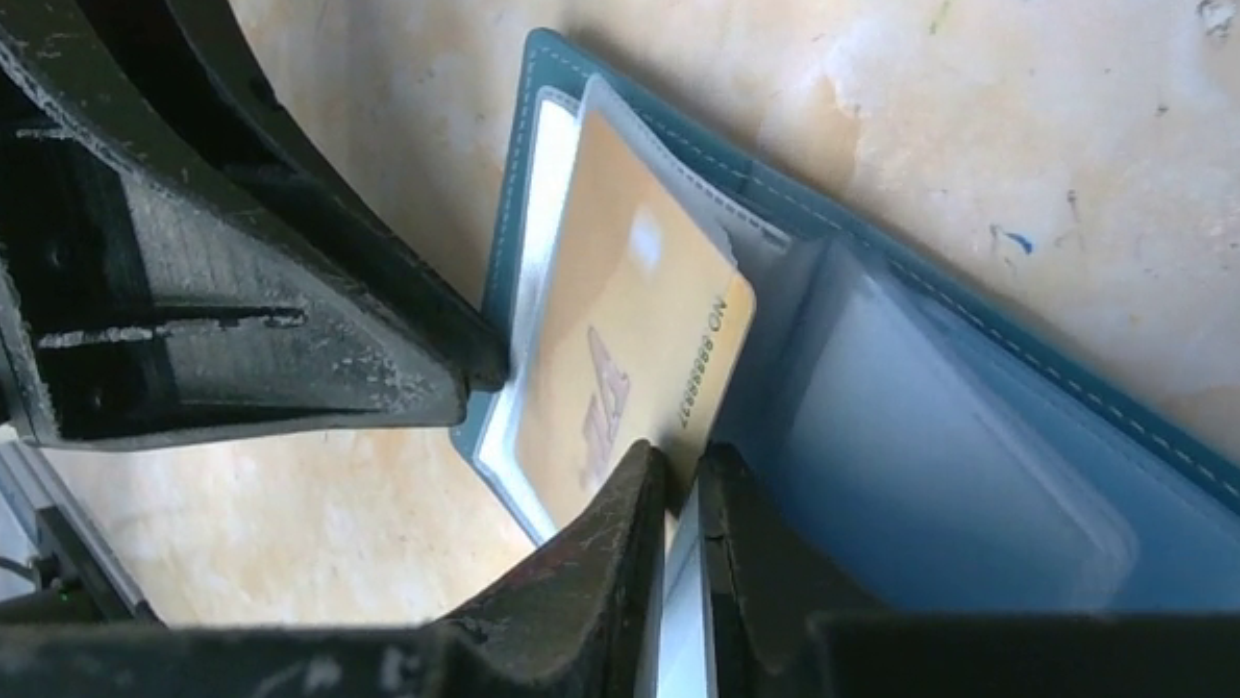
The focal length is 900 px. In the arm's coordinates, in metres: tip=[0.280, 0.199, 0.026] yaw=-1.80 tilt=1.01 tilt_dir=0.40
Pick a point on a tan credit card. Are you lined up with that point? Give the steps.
Tan credit card: at (647, 315)
Spot straight below the gripper: (687, 457)
Offset right in the picture ≈ -0.009 m
Offset up in the picture ≈ 0.024 m
Picture right, in the arm's axes = (cos(yaw), sin(yaw)) = (cos(-1.80), sin(-1.80)) = (-0.227, -0.974)
Picture up, in the arm's axes = (-sin(yaw), cos(yaw)) = (0.974, -0.227)
Move = offset right × picture right + offset up × picture up = -0.009 × (-0.227, -0.974) + 0.024 × (0.974, -0.227) = (0.025, 0.003) m
Goal = tip + move = (0.280, 0.199) + (0.025, 0.003) = (0.305, 0.202) m
Length of the move = √(0.025² + 0.003²) = 0.025 m
Lined up (within 0.02 m)? 0.025 ≥ 0.02, so no
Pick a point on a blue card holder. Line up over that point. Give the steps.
Blue card holder: at (1130, 451)
Spot straight below the gripper: (687, 457)
Offset right in the picture ≈ 0.065 m
Offset up in the picture ≈ 0.011 m
Picture right, in the arm's axes = (cos(yaw), sin(yaw)) = (cos(-1.80), sin(-1.80)) = (-0.227, -0.974)
Picture up, in the arm's axes = (-sin(yaw), cos(yaw)) = (0.974, -0.227)
Move = offset right × picture right + offset up × picture up = 0.065 × (-0.227, -0.974) + 0.011 × (0.974, -0.227) = (-0.004, -0.066) m
Goal = tip + move = (0.280, 0.199) + (-0.004, -0.066) = (0.276, 0.133) m
Length of the move = √((-0.004)² + (-0.066)²) = 0.066 m
Lined up before the move (within 0.02 m)? 0.066 ≥ 0.02, so no
